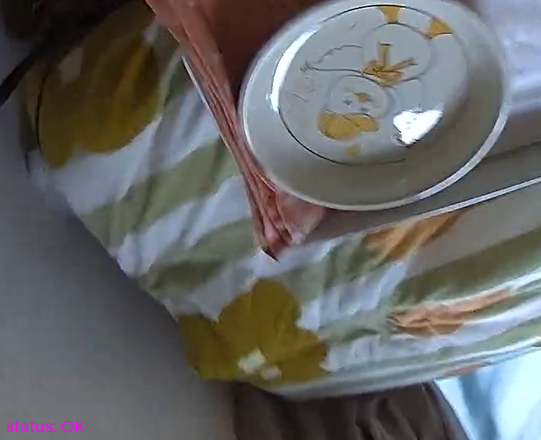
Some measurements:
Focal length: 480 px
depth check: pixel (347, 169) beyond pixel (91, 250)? No
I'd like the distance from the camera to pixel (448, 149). 0.332 m
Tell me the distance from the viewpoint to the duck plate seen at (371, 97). 0.314 m
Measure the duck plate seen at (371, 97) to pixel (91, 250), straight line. 0.816 m
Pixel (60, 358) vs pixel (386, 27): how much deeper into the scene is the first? 0.532 m
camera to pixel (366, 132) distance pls 0.337 m
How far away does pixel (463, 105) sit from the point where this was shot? 0.311 m
